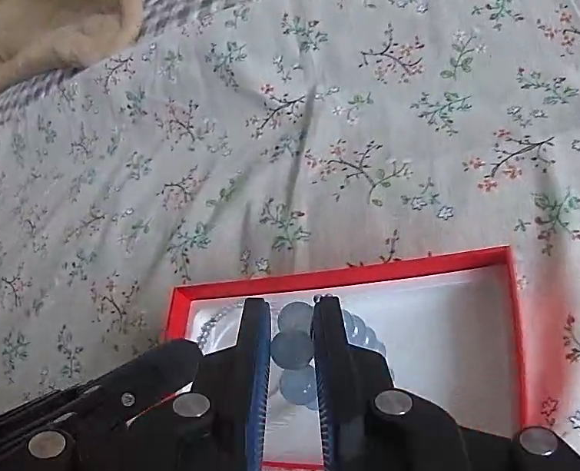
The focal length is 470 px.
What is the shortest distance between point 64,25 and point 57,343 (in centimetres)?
50.0

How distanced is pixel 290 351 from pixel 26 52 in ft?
2.498

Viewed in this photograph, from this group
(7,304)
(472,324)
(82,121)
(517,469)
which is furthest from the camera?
(82,121)

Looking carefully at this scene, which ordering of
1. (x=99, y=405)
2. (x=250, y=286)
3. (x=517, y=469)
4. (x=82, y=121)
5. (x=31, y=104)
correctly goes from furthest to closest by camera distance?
(x=31, y=104) > (x=82, y=121) > (x=250, y=286) > (x=99, y=405) > (x=517, y=469)

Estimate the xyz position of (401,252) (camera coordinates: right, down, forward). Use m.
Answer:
(0.065, 0.010, 0.273)

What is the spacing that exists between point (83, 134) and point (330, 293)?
0.450 metres

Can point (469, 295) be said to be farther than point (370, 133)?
No

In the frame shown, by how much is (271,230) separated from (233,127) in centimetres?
15.3

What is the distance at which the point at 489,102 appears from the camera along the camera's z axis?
0.312 m

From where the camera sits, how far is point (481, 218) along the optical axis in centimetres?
26.0

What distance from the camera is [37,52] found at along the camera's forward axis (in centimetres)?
61.2

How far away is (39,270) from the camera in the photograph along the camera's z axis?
43.7cm

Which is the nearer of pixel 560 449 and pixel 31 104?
pixel 560 449

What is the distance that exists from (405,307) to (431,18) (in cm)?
25.7

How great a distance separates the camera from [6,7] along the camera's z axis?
76.1 centimetres

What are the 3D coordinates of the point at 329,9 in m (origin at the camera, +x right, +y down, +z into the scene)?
(0.035, -0.202, 0.389)

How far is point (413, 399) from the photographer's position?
0.082 meters

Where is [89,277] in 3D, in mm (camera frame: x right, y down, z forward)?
(-180, 40, 399)

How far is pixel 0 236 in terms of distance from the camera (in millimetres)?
534

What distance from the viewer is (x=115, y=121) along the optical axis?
20.49 inches

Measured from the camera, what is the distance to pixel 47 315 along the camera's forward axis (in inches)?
15.69

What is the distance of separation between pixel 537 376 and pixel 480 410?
2.01 inches

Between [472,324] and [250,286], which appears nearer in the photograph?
[472,324]
